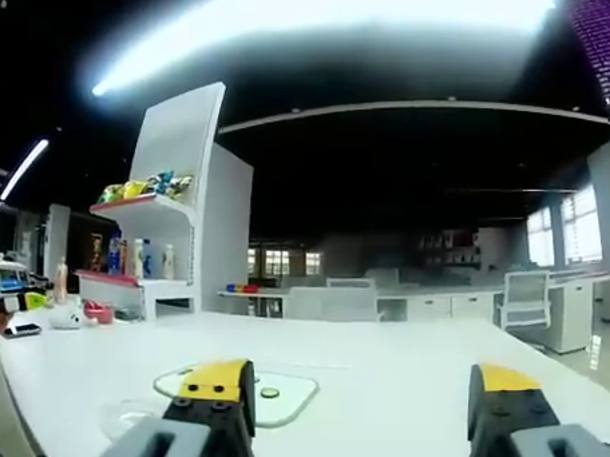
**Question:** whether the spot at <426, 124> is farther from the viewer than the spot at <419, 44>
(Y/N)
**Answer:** Y

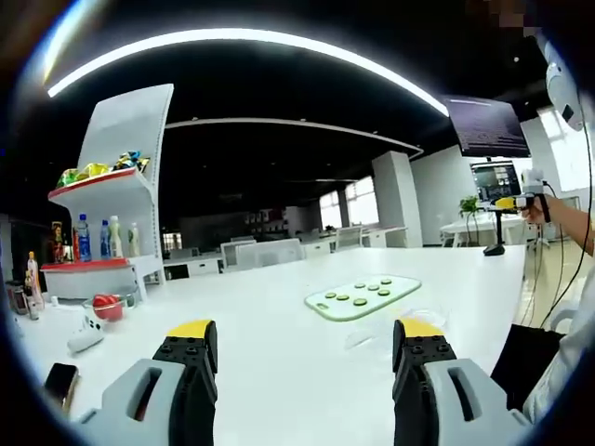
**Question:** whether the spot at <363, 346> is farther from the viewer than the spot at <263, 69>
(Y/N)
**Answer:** N

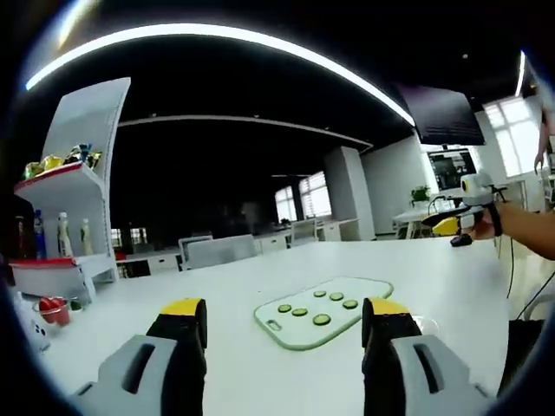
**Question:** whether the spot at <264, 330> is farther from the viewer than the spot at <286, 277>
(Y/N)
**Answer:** N

